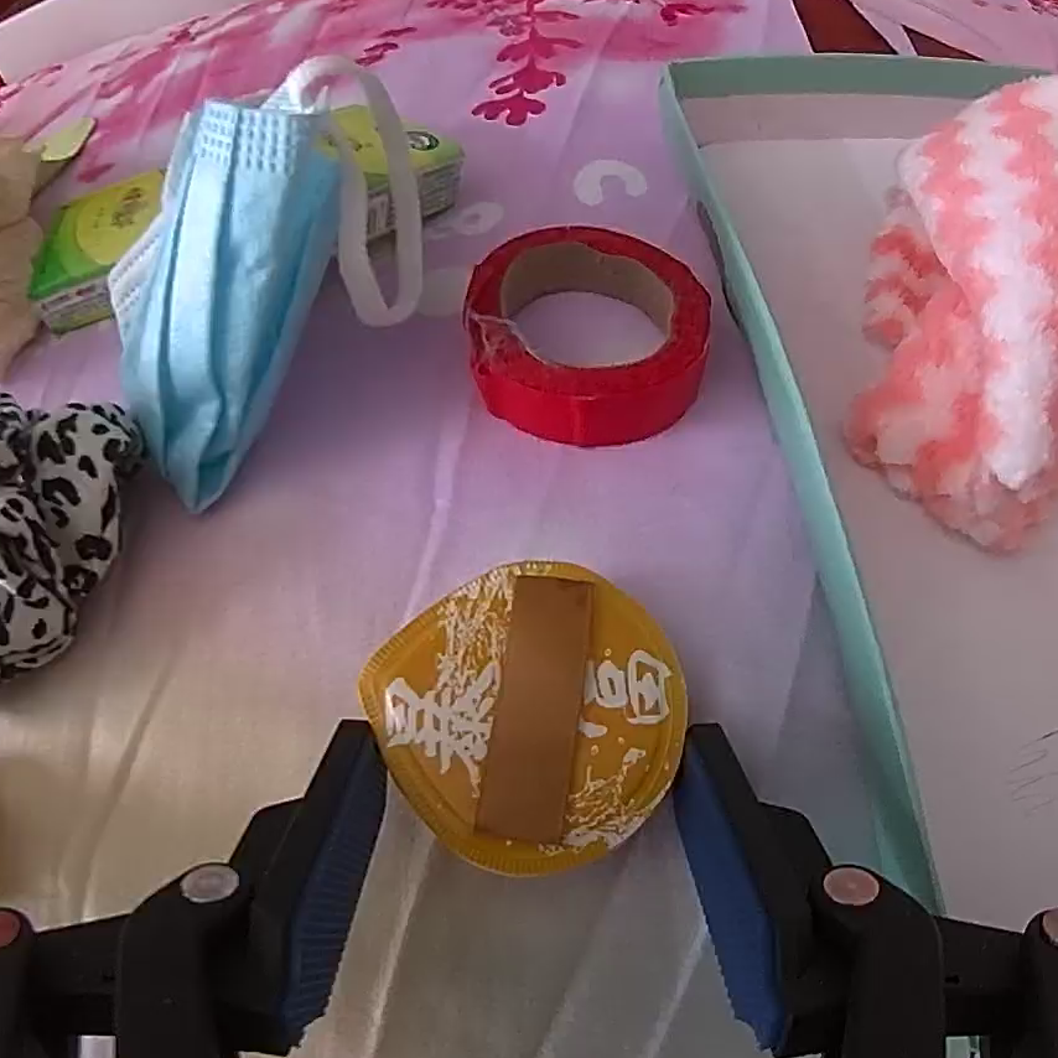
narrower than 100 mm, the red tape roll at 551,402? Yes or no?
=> yes
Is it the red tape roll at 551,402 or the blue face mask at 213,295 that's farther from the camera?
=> the red tape roll
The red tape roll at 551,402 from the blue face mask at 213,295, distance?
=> about 68 mm
